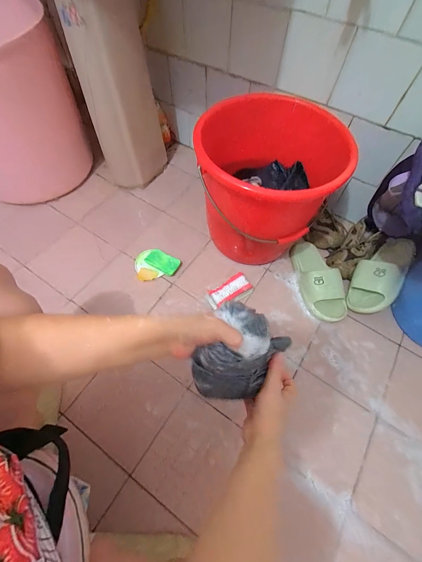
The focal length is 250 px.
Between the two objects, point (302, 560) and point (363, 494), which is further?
point (363, 494)

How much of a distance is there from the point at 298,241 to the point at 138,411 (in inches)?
25.86

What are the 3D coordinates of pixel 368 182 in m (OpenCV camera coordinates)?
(0.461, -0.290, 0.733)

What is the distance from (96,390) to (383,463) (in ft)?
2.197

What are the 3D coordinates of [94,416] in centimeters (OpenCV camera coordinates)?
(-26.8, 31.2, 57.4)

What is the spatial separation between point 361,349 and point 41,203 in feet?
3.457

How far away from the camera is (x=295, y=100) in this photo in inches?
23.33

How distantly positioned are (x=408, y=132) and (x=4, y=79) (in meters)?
0.913

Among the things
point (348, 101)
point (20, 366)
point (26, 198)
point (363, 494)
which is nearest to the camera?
point (20, 366)

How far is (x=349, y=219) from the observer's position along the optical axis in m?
0.819

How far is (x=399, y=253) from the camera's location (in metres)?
0.718

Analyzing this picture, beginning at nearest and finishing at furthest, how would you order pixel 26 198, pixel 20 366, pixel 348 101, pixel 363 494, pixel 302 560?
pixel 20 366, pixel 302 560, pixel 363 494, pixel 348 101, pixel 26 198

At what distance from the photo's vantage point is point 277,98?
59.4 centimetres

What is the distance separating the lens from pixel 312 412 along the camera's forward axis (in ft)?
1.897

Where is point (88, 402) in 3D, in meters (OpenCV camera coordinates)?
(-0.286, 0.286, 0.586)

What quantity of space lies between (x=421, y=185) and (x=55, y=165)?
2.988 ft

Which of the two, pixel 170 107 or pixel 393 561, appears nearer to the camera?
pixel 393 561

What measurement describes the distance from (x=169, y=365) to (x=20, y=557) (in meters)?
0.469

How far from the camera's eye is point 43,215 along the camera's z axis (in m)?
0.815

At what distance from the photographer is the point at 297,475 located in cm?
52.3

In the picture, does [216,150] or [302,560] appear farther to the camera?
[216,150]

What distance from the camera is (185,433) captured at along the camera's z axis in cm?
55.8

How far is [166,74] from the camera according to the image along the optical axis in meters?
0.804
